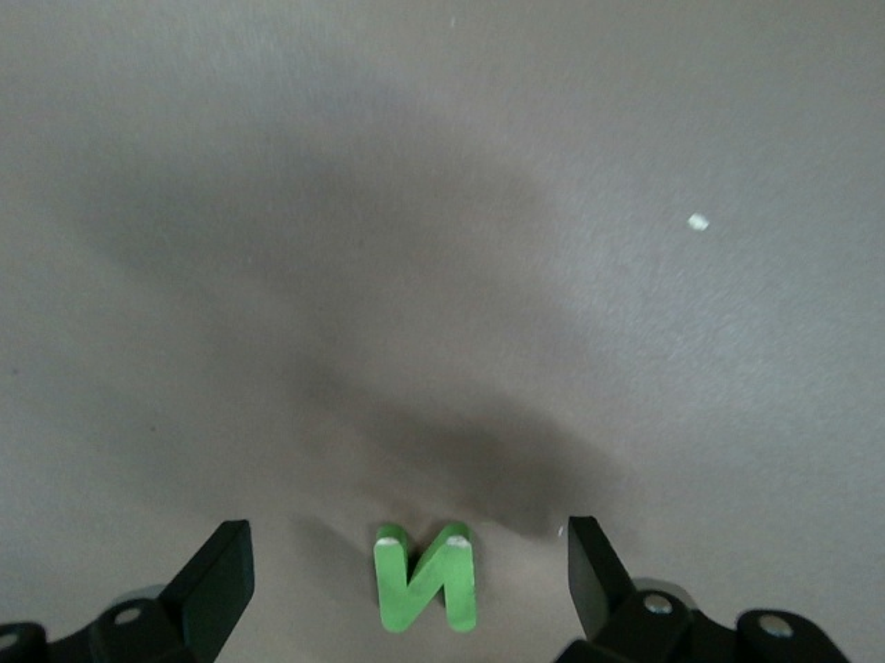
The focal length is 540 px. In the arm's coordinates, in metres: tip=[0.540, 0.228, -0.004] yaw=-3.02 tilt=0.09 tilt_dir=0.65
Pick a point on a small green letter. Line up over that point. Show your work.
Small green letter: at (444, 569)
Where the gripper would land: (410, 527)
Error right in the image ≈ 0.011 m
Error up in the image ≈ -0.010 m
Image right, in the arm's axes = (cos(yaw), sin(yaw)) = (cos(-3.02), sin(-3.02)) = (-0.993, -0.121)
Image up, in the arm's axes = (-sin(yaw), cos(yaw)) = (0.121, -0.993)
Move = error right · image right + error up · image up = 0.011 · (-0.993, -0.121) + (-0.010) · (0.121, -0.993) = (-0.012, 0.009) m
New position = tip + move = (0.540, 0.228) + (-0.012, 0.009) = (0.528, 0.237) m
Length of the move = √((-0.012)² + 0.009²) = 0.015 m
Already lined up (within 0.02 m)? 0.015 < 0.02, so yes
